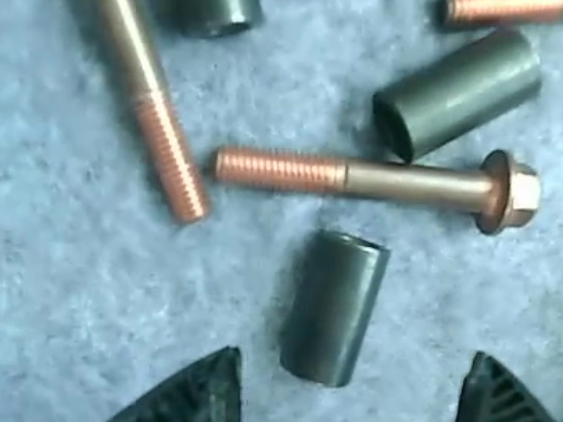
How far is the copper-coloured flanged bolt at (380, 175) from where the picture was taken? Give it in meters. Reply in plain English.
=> The distance between the lens and the copper-coloured flanged bolt at (380, 175) is 0.144 meters.
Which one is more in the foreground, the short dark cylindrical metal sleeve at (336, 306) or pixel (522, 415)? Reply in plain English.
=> In the depth comparison of the short dark cylindrical metal sleeve at (336, 306) and pixel (522, 415), the closer one is pixel (522, 415).
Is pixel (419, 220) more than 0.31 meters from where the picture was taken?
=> No
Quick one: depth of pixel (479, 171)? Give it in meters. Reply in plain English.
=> From the lens, pixel (479, 171) is about 0.148 meters away.
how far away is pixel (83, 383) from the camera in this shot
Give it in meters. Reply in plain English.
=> Pixel (83, 383) lies at roughly 0.147 meters from the camera.
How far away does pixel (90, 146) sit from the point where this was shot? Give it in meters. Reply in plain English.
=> The depth of pixel (90, 146) is 0.141 meters.
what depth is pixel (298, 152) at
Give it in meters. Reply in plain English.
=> Pixel (298, 152) sits 0.148 meters from the camera.
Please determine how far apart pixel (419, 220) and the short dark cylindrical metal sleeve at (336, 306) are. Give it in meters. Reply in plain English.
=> The distance from pixel (419, 220) to the short dark cylindrical metal sleeve at (336, 306) is 0.033 meters.
